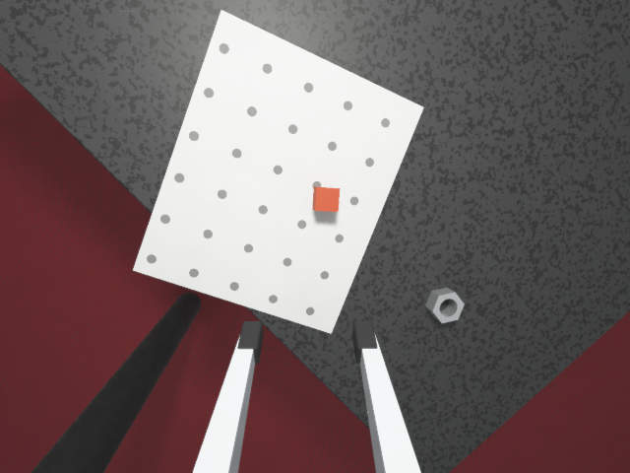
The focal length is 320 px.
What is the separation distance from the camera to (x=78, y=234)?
1.13 meters

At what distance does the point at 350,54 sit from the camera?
1.231ft

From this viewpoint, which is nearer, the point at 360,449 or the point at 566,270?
the point at 566,270

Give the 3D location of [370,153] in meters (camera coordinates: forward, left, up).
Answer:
(0.395, -0.068, 0.102)

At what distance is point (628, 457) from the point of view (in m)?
1.63

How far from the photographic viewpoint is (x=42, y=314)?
115.6cm

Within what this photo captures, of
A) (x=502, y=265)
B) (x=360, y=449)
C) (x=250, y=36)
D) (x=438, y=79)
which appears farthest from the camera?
(x=360, y=449)

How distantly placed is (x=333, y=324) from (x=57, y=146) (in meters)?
1.18

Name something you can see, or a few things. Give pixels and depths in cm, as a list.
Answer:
- nut (451, 307): 43.2 cm
- cube (326, 199): 36.9 cm

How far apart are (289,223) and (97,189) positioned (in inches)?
40.71

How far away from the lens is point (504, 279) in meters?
0.45

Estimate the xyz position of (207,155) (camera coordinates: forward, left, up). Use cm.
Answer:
(37.0, 12.4, 9.3)

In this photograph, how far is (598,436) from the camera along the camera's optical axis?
1.58 m

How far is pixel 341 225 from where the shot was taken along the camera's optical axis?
0.40m

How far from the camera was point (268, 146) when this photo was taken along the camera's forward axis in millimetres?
378

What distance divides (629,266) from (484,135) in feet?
0.99

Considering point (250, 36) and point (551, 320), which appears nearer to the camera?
point (250, 36)

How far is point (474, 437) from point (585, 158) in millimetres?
425
